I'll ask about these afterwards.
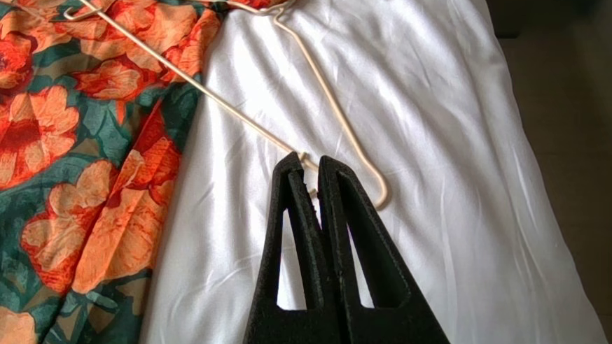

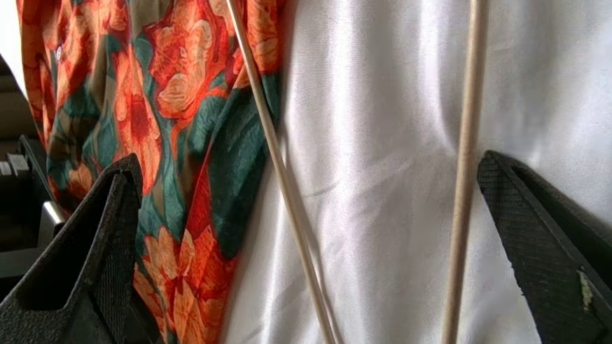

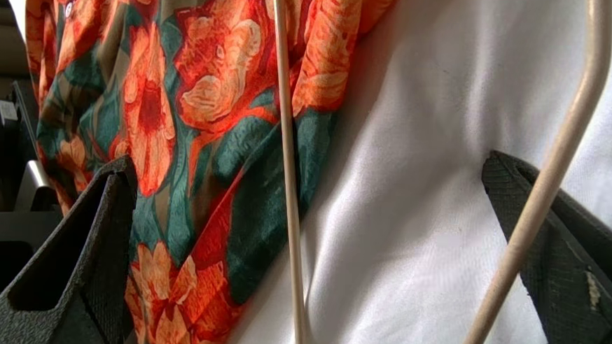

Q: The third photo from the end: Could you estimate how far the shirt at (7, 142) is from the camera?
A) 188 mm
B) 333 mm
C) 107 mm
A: B
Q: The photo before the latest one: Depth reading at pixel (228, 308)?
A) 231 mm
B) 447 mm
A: A
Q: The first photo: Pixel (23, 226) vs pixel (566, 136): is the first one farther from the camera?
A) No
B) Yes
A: A
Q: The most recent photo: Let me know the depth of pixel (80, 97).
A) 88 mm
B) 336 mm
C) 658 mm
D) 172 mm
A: B
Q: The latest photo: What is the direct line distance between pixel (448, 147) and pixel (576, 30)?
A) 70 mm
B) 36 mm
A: B
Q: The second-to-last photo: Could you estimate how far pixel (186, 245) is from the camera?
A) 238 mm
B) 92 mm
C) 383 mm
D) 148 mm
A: A
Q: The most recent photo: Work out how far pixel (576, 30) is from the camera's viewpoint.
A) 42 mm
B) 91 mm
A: B
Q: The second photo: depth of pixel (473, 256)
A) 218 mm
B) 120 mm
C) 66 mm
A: B
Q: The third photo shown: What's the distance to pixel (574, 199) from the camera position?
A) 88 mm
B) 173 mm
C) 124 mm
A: A
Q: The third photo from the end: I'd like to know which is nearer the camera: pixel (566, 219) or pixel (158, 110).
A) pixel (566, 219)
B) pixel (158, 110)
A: B
